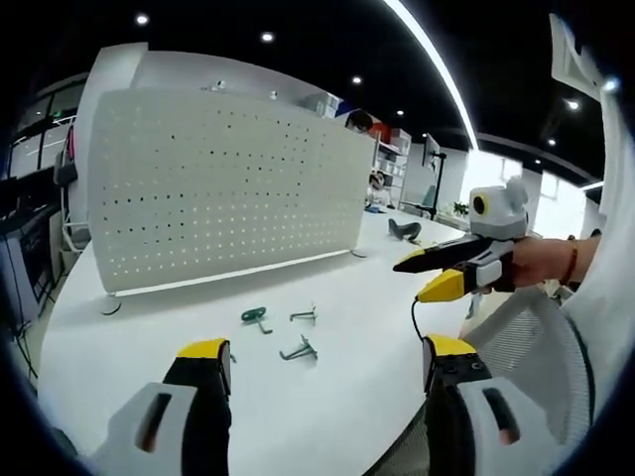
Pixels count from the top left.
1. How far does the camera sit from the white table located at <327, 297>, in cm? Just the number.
41.4
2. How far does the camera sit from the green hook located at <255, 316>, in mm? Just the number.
313
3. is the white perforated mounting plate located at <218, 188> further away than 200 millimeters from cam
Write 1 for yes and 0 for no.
1
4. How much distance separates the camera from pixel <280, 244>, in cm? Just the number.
49.2
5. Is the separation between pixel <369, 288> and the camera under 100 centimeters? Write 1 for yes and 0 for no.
1
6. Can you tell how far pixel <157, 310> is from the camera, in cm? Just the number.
26.2
